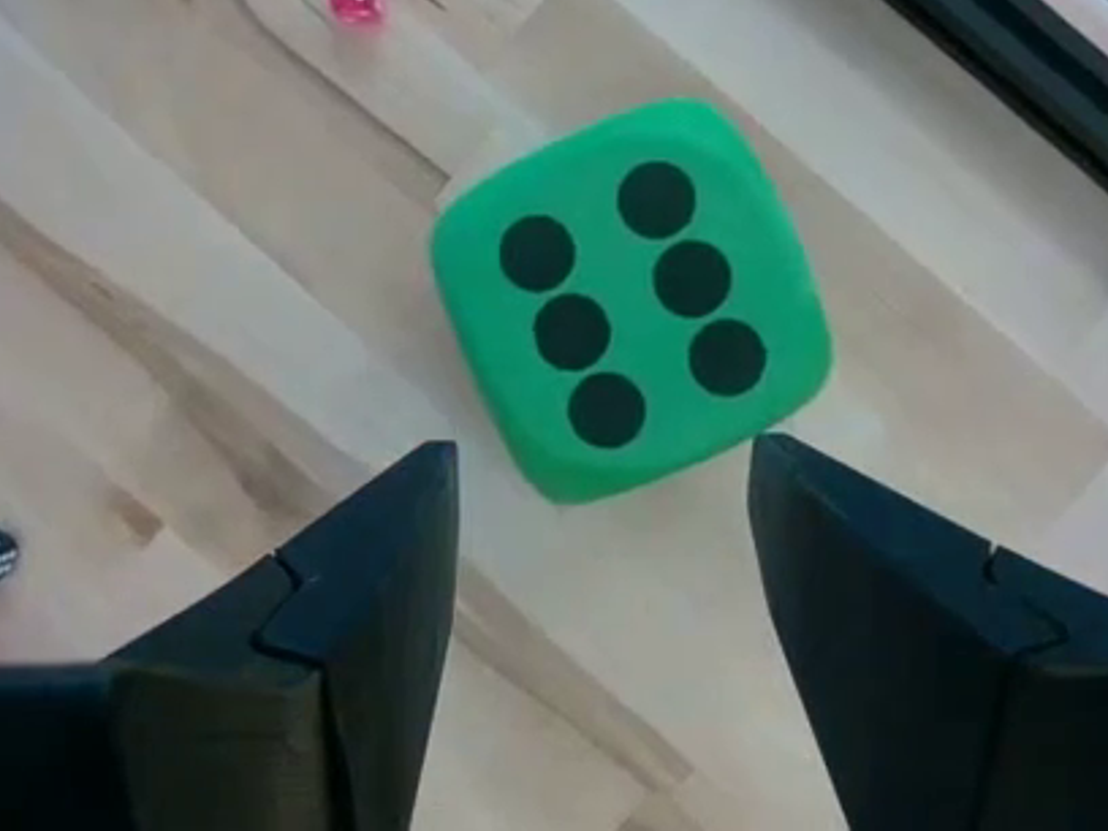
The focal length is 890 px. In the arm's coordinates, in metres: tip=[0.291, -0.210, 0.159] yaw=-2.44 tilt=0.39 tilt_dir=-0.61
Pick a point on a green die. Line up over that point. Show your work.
Green die: at (625, 302)
Where the gripper would land: (626, 431)
Error right in the picture ≈ 0.000 m
Error up in the picture ≈ 0.028 m
Picture right, in the arm's axes = (cos(yaw), sin(yaw)) = (cos(-2.44), sin(-2.44)) = (-0.764, -0.645)
Picture up, in the arm's axes = (-sin(yaw), cos(yaw)) = (0.645, -0.764)
Move = error right × picture right + error up × picture up = 0.000 × (-0.764, -0.645) + 0.028 × (0.645, -0.764) = (0.018, -0.021) m
New position = tip + move = (0.291, -0.210) + (0.018, -0.021) = (0.309, -0.231) m
Distance to move = √(0.018² + (-0.021)²) = 0.028 m
Lined up already (within 0.02 m)? 0.028 ≥ 0.02, so no
